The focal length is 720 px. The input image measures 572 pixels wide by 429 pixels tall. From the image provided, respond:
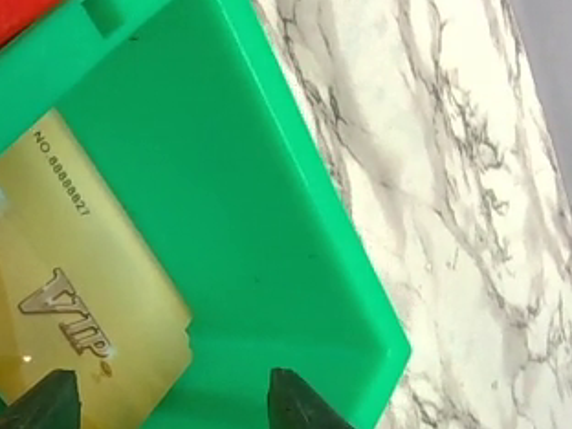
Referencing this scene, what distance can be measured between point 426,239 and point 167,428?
206mm

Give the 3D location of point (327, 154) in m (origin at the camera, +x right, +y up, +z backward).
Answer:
(0.016, 0.024, -0.306)

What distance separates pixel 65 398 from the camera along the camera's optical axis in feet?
0.402

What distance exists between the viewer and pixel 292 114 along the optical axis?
0.506ft

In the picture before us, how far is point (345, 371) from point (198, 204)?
0.182ft

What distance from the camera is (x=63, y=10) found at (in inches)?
4.39

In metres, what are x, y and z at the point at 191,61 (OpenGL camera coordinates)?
(-0.019, 0.031, -0.148)

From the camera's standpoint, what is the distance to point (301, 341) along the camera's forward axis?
0.633 ft

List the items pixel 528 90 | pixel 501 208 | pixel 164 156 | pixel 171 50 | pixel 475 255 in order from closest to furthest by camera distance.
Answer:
pixel 171 50 → pixel 164 156 → pixel 475 255 → pixel 501 208 → pixel 528 90

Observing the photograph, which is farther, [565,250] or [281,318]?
[565,250]

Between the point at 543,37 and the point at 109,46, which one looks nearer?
the point at 109,46

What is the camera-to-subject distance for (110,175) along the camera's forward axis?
0.613ft

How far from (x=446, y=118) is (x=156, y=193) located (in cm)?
24.2

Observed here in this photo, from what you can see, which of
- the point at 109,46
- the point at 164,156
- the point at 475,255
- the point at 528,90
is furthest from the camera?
the point at 528,90

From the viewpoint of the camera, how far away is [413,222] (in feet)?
1.176

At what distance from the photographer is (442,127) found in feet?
1.270

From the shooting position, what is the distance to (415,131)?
0.364m

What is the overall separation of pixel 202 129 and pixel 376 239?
18.5 centimetres

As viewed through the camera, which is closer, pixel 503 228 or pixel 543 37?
pixel 503 228

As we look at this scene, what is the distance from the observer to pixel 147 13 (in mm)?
125

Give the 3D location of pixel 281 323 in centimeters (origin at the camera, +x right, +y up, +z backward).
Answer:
(-0.1, -2.9, -19.3)

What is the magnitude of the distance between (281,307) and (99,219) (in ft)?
0.174

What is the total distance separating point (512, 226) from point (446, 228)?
0.085m
